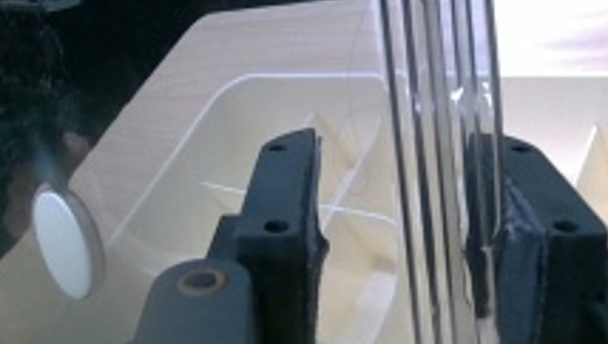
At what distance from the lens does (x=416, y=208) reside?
8.8cm

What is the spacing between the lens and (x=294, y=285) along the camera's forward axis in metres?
0.075

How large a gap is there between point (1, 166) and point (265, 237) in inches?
9.54

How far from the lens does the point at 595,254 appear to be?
73mm

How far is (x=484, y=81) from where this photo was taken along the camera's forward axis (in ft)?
0.279

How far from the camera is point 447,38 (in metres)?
0.083

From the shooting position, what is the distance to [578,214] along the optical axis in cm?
7.7

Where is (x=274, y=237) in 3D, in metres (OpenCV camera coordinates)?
(-0.003, 0.008, 0.075)

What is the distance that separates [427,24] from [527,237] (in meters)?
0.031

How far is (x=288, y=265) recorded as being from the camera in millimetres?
75

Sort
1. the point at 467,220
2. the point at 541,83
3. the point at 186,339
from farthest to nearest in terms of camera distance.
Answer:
the point at 541,83, the point at 467,220, the point at 186,339

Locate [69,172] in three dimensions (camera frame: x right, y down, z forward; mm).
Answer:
(-94, 0, 256)

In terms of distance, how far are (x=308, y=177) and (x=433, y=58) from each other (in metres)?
0.025

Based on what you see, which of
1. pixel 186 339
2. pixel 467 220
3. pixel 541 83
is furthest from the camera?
pixel 541 83

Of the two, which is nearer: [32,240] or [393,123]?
[393,123]

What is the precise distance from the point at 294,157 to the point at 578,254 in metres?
0.044

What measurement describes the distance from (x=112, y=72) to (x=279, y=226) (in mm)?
161

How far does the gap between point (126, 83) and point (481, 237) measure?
16.2 cm

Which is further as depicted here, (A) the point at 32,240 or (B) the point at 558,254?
(A) the point at 32,240

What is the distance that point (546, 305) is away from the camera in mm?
74

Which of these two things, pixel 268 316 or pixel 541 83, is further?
pixel 541 83

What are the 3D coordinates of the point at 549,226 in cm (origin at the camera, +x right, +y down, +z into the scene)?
(3.0, 0.7, 7.5)

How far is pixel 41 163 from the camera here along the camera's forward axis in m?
0.265
